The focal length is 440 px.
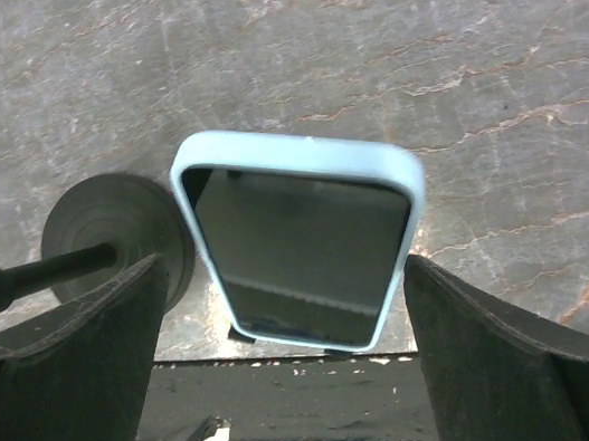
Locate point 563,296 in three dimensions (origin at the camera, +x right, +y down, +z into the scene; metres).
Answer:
(0.178, 0.050, 0.289)

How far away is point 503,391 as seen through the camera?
83 mm

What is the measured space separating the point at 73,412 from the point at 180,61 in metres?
0.269

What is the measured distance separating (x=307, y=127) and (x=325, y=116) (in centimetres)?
1.4

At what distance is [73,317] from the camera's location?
93 millimetres

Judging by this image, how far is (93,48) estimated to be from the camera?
312 millimetres

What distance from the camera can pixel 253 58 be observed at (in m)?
0.299

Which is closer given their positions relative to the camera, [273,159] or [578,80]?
[273,159]

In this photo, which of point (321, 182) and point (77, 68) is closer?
point (321, 182)

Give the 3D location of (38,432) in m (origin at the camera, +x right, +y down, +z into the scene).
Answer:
(-0.043, 0.036, 0.074)

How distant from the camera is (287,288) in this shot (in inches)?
7.22

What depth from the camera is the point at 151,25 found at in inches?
12.03

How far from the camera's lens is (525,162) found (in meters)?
0.285

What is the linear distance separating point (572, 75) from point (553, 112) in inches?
1.03

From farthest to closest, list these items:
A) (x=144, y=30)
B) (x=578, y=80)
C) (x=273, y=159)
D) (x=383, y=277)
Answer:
1. (x=144, y=30)
2. (x=578, y=80)
3. (x=383, y=277)
4. (x=273, y=159)

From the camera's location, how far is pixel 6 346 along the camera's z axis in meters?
0.077

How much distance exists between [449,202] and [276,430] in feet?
0.657

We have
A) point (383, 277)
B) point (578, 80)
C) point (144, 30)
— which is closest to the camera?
point (383, 277)

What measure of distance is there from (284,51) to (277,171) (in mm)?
198

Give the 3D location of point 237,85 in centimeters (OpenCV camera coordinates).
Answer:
(-4.0, -9.5, 30.2)

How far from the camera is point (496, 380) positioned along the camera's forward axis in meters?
0.086

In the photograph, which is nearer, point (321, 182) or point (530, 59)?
point (321, 182)

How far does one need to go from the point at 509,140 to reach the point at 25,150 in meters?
0.346
